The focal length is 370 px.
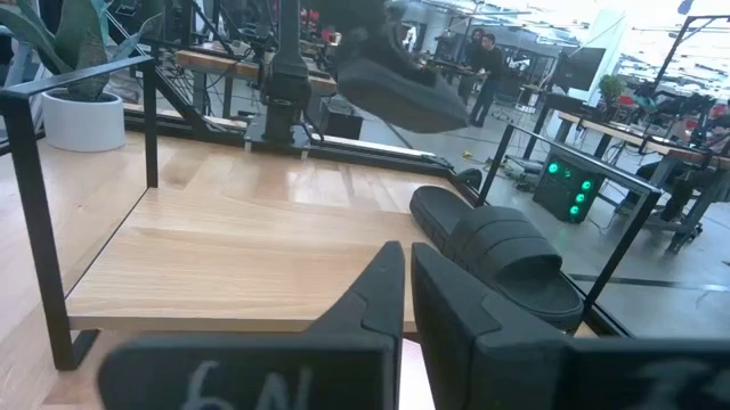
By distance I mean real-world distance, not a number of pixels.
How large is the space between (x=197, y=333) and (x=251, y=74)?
70.12 inches

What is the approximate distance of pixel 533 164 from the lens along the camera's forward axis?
3848 mm

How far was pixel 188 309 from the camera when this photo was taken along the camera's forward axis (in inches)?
9.88

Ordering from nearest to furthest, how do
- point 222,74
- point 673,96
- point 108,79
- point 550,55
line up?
point 108,79 < point 222,74 < point 673,96 < point 550,55

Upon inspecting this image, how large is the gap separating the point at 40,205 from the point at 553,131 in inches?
160.56

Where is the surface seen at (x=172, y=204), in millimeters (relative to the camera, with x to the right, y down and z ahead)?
(-195, 1, 375)

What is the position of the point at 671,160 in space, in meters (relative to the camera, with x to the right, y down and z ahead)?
(2.318, -0.325, 2.752)

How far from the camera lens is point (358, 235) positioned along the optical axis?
1.314ft

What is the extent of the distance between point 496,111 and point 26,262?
4.464 meters

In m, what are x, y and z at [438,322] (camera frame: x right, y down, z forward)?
(0.015, 0.024, 0.074)

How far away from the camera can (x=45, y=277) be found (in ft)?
0.668

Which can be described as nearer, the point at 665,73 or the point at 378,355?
the point at 378,355

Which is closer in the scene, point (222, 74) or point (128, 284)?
point (128, 284)

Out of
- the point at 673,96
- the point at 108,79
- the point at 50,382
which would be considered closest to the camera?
the point at 50,382

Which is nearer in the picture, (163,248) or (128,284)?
(128,284)

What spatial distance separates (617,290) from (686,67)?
7.612ft

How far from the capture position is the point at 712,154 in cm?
251.3

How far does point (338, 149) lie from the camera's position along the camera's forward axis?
0.757 m

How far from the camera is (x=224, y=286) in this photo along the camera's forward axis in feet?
0.919

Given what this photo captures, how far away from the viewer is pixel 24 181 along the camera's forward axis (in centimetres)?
17.6

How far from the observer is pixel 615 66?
11.356 ft

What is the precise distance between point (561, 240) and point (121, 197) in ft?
9.990

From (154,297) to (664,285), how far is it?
311.9cm
